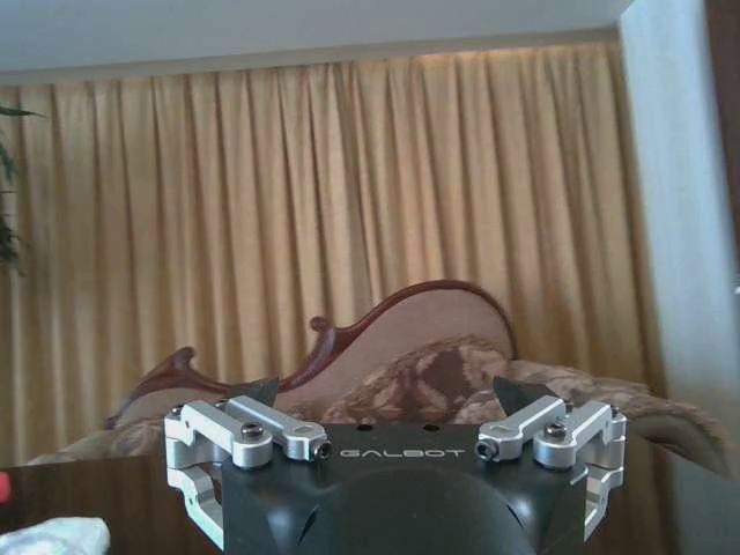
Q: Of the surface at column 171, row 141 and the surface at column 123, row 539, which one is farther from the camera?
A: the surface at column 171, row 141
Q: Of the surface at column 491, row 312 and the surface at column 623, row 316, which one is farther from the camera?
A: the surface at column 623, row 316
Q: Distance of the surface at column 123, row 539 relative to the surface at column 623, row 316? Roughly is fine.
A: 8 feet
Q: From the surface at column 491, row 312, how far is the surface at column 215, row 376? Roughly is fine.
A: 5 feet
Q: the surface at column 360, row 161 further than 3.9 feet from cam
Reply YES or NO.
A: YES
